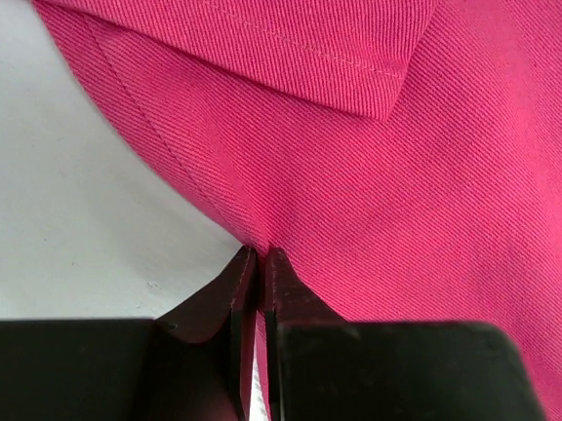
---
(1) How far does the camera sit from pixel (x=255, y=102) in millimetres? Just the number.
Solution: 150
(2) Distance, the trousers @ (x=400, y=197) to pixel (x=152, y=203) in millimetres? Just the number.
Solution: 100
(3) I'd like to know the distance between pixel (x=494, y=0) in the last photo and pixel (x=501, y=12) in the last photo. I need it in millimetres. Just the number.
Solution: 6
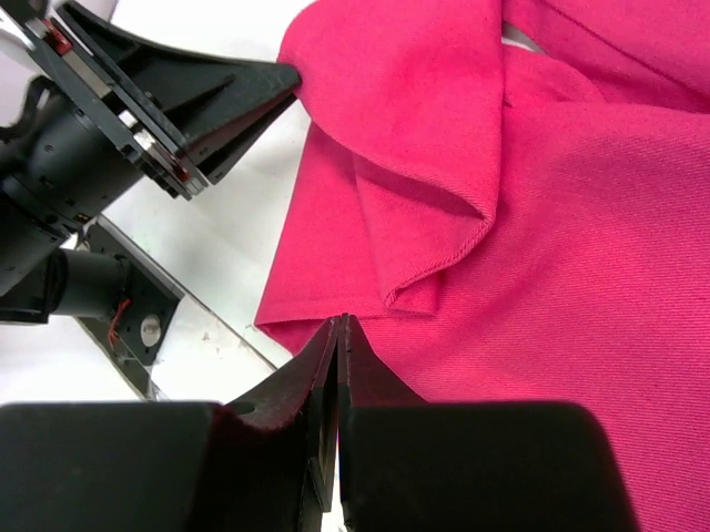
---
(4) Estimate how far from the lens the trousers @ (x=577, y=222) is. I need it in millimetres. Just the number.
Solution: 201
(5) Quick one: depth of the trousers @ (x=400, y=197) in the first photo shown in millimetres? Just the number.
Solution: 161
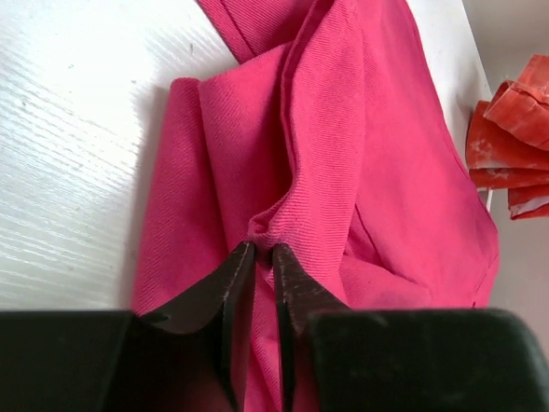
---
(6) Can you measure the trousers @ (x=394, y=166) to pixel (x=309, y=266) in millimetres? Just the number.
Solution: 220
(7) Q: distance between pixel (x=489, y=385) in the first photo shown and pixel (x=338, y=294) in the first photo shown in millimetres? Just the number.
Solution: 136
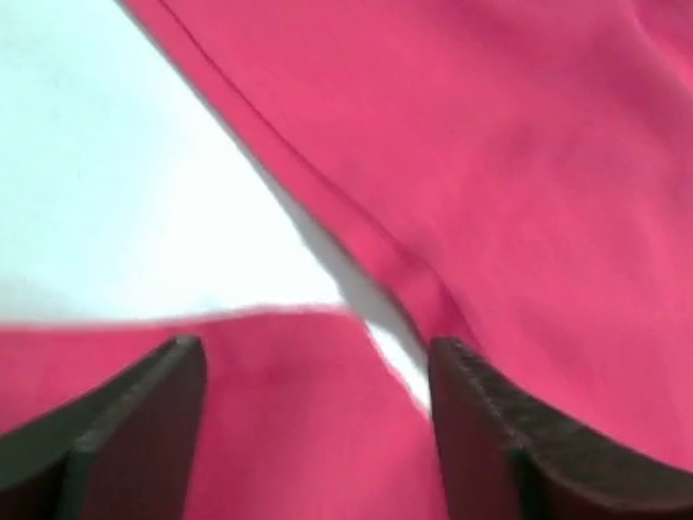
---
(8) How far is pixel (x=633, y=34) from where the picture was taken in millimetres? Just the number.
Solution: 334
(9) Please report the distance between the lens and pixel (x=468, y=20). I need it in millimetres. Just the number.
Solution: 322
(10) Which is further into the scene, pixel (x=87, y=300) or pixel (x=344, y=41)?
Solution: pixel (x=344, y=41)
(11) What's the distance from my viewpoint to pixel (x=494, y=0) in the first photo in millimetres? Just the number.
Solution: 151
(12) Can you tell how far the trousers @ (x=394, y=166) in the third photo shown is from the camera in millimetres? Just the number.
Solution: 347
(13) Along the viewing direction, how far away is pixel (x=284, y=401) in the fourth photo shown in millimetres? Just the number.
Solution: 228
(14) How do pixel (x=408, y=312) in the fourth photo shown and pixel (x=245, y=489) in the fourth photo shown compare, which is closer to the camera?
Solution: pixel (x=245, y=489) in the fourth photo shown
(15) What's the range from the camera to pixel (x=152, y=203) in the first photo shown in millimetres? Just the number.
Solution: 145
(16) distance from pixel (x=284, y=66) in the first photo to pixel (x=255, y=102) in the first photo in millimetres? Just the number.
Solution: 18
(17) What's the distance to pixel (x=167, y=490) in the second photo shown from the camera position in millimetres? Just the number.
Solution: 30
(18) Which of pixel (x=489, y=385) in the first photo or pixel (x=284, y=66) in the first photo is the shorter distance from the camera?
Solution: pixel (x=489, y=385) in the first photo
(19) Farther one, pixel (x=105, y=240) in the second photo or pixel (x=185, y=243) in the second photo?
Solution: pixel (x=105, y=240) in the second photo
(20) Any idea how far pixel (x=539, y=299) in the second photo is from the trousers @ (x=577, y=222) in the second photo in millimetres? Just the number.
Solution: 41
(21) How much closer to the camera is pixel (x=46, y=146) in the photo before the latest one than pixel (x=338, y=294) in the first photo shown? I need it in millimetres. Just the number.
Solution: 28
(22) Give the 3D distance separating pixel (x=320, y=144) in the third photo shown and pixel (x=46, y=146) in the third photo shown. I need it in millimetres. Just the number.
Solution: 120
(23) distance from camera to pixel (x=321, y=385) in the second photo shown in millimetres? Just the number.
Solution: 87
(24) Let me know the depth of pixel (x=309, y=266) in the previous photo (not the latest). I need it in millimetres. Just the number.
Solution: 161
